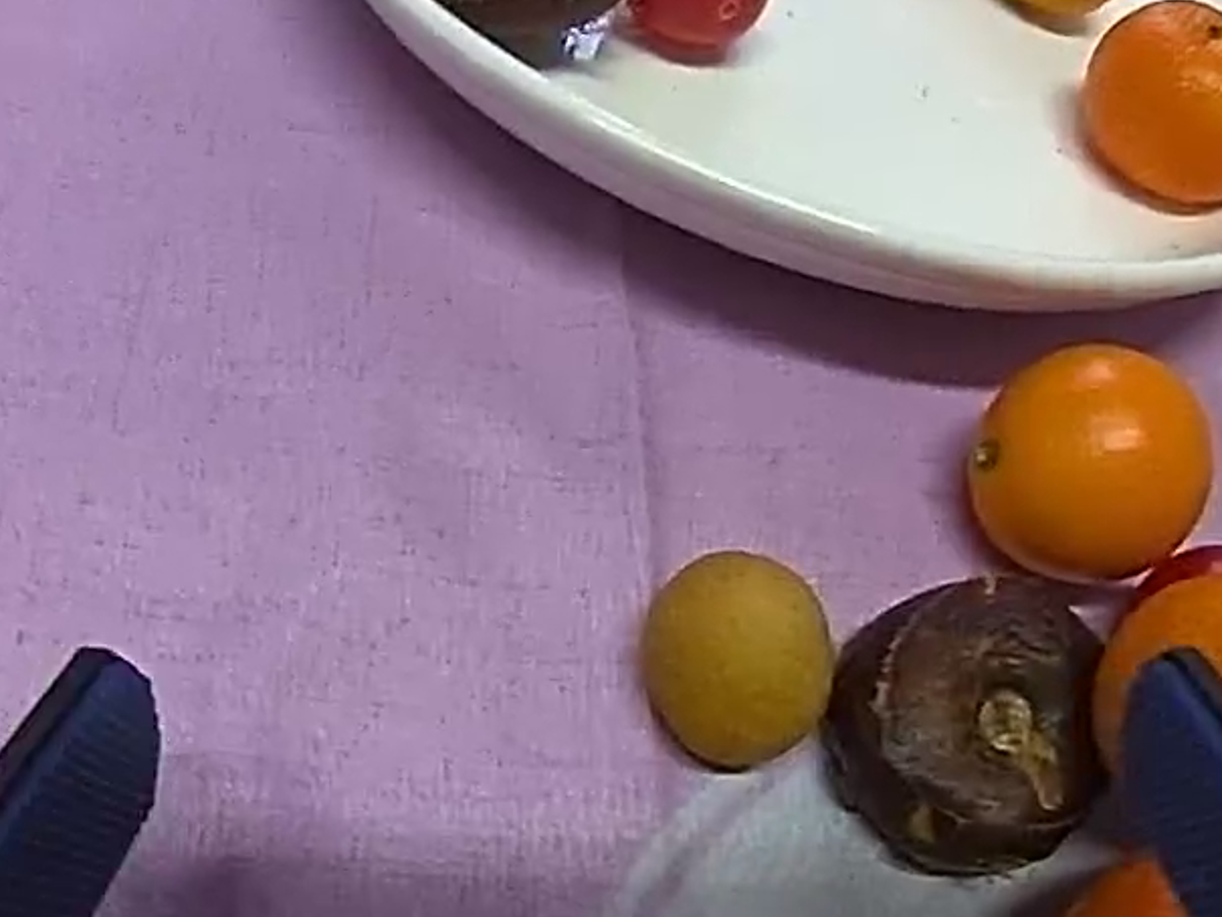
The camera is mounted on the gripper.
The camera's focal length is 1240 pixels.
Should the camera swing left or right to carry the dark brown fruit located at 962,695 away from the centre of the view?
Left

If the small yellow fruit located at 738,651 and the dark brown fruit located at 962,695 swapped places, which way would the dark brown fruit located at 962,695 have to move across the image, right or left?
Left

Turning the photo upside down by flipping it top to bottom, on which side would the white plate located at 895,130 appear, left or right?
Right

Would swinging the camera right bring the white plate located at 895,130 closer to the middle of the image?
Yes

